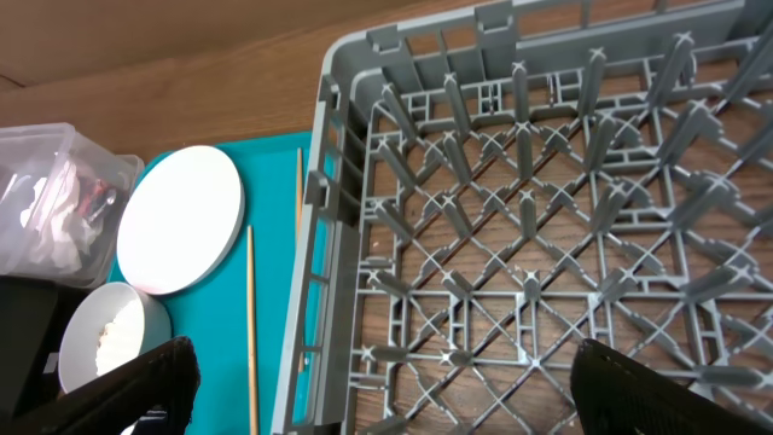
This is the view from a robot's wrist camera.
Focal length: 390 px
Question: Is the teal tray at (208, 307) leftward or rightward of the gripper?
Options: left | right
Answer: left

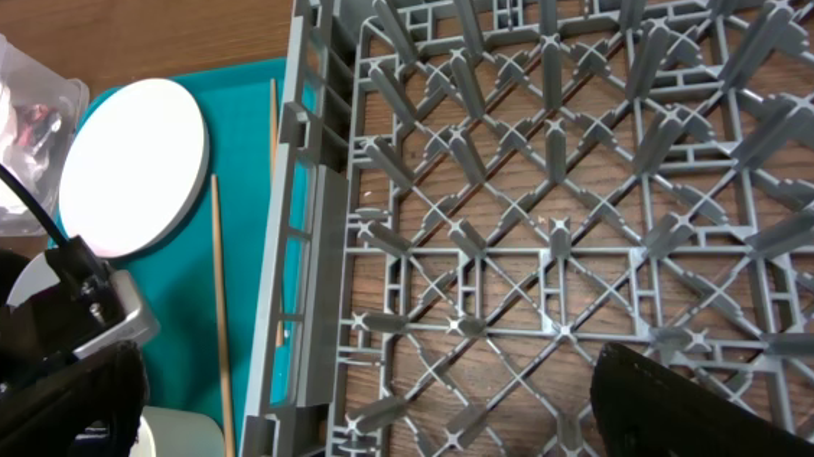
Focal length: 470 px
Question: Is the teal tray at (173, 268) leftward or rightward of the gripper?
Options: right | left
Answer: left

